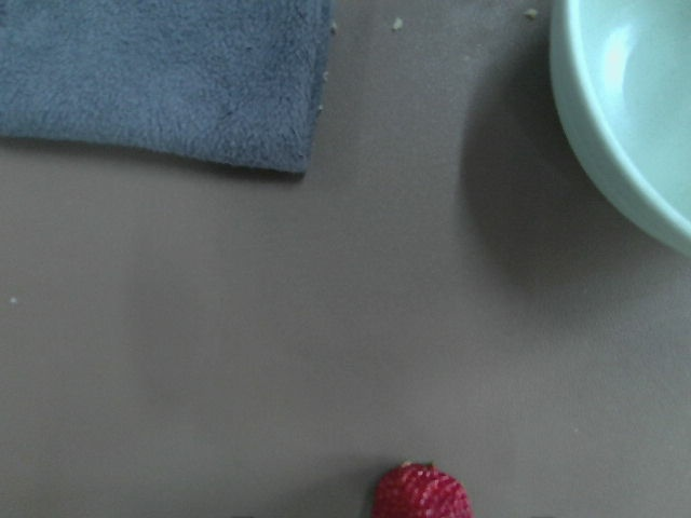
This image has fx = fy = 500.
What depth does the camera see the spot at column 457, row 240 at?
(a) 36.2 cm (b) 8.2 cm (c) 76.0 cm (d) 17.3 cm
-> (d) 17.3 cm
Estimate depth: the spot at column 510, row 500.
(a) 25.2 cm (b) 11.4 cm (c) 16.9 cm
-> (c) 16.9 cm
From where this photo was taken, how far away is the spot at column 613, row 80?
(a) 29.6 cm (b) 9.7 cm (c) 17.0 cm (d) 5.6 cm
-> (c) 17.0 cm
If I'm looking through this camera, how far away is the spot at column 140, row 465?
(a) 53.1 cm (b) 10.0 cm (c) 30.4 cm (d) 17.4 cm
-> (d) 17.4 cm
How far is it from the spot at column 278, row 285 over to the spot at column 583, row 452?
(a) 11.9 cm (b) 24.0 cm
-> (a) 11.9 cm
